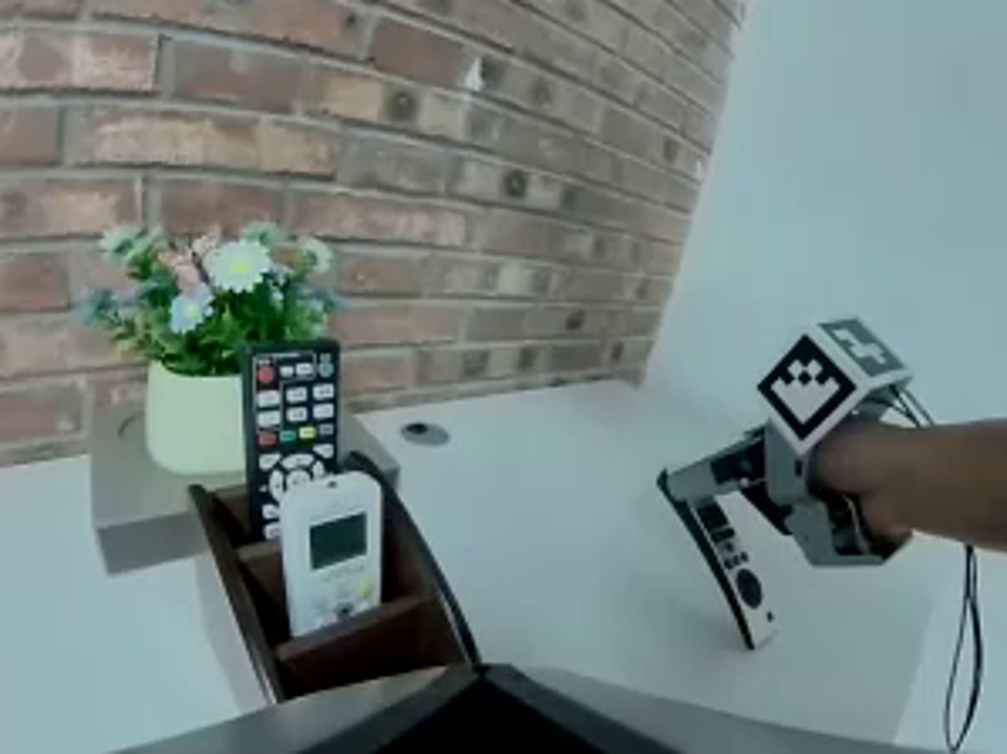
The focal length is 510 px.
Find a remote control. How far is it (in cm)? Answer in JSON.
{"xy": [294, 382], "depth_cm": 23.9}
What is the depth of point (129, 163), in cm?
34.4
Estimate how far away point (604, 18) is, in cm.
54.3
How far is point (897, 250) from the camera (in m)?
0.624
